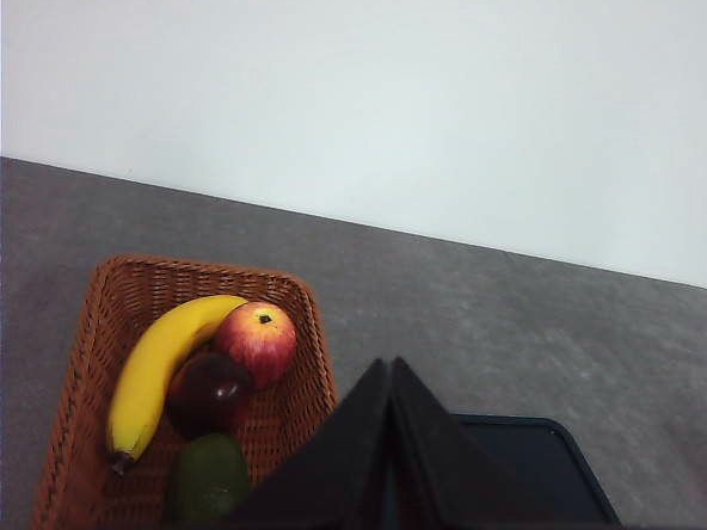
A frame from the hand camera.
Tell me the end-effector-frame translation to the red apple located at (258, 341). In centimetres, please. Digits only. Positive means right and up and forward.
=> [-11.2, -16.5, 29.2]
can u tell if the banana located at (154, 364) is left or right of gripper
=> left
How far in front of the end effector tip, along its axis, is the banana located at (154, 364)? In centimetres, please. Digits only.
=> 26.0
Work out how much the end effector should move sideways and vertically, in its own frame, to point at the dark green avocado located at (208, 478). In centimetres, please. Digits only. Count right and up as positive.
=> [-11.9, -19.3]
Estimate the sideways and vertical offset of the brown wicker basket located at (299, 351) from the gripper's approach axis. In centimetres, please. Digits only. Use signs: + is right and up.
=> [-8.7, -20.0]
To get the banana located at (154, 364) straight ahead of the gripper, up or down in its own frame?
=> down
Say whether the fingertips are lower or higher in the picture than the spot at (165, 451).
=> higher
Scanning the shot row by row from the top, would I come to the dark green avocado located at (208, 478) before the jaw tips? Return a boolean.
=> false
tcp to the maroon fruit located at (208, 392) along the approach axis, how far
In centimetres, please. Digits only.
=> 23.9
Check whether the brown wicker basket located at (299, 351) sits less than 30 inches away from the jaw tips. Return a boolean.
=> true
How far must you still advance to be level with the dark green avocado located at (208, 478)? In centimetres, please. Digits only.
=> 17.1
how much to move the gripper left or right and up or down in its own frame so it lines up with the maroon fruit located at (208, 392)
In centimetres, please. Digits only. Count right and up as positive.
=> [-13.8, -17.6]
